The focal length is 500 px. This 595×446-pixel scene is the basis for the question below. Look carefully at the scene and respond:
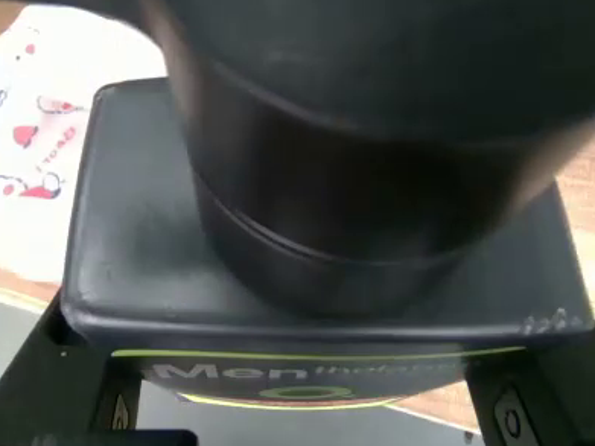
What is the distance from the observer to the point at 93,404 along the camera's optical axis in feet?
0.233

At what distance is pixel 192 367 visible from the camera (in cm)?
8.4

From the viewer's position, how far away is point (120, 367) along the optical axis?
8.1 cm

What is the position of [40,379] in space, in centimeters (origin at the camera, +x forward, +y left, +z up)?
(7.3, 4.0, -2.5)

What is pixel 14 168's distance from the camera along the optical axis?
1.629 feet

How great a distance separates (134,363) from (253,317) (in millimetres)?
27

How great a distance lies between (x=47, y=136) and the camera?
0.521 m

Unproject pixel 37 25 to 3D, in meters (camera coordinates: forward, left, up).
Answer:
(0.490, 0.276, 0.210)

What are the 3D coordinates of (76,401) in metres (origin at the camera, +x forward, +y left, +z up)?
(0.071, 0.033, -0.027)

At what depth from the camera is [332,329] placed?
7.0 centimetres

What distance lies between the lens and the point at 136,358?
78 mm

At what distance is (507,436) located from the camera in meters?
0.090

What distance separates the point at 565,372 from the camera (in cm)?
7.9
